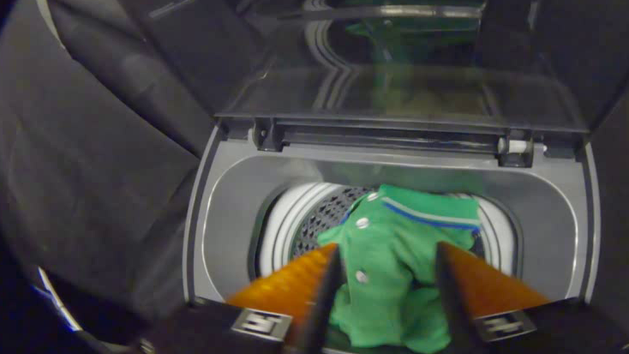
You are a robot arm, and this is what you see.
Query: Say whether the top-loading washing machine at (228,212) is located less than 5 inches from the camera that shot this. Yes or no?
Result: No.
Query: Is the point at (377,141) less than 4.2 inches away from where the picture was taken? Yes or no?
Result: No.
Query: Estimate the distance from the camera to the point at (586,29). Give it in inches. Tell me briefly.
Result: About 2.7 inches.
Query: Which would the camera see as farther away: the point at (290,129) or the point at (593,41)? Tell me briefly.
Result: The point at (290,129).
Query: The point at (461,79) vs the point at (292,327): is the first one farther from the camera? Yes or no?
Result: Yes.
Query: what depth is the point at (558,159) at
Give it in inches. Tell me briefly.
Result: Depth: 6.4 inches.
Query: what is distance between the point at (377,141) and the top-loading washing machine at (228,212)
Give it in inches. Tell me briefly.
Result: 7.1 inches or so.
